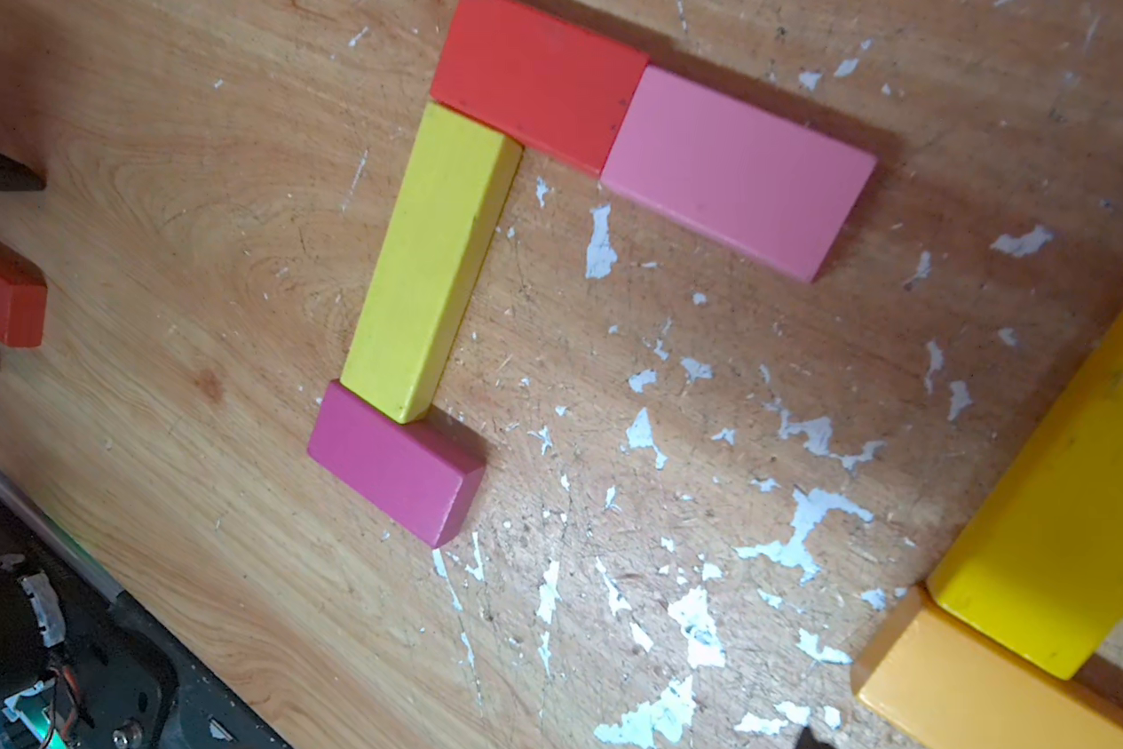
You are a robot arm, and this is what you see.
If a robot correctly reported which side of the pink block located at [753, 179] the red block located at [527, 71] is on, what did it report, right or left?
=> left
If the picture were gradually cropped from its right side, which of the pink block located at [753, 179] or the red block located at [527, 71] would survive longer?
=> the red block
